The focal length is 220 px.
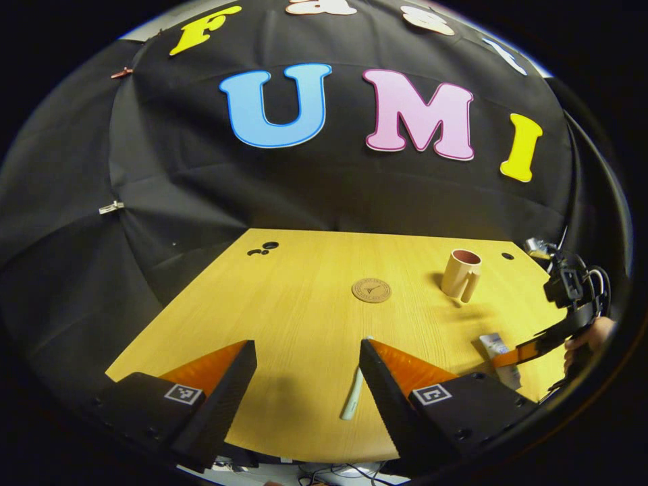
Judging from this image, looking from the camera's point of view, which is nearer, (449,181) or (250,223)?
(449,181)

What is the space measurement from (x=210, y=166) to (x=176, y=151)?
0.15m

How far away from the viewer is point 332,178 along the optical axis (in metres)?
0.63

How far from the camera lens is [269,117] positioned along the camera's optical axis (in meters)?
0.51

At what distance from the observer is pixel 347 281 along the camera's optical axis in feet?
1.62

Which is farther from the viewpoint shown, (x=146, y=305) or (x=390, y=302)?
(x=146, y=305)

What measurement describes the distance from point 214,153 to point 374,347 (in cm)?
72.2

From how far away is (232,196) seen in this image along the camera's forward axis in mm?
672

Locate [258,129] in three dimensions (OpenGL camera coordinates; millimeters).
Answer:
(-183, 381, -532)

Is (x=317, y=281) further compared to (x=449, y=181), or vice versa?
(x=449, y=181)

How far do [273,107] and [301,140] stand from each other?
143 millimetres

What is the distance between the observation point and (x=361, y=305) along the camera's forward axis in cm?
41.6

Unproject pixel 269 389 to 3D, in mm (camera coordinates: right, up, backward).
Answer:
(-71, -230, -229)

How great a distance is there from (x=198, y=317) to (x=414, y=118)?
30.59 inches

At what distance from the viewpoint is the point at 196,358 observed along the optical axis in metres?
0.26

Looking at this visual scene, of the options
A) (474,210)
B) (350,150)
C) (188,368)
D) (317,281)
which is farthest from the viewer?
(474,210)

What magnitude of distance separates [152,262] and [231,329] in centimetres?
49.7

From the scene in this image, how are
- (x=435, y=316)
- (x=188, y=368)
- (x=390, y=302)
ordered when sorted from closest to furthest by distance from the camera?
(x=188, y=368) → (x=435, y=316) → (x=390, y=302)

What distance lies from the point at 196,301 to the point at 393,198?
2.098 ft

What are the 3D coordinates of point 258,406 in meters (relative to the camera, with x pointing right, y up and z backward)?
(-0.081, -0.245, -0.199)

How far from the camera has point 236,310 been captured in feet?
1.25

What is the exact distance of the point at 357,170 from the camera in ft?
2.00

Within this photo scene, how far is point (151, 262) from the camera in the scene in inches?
22.32
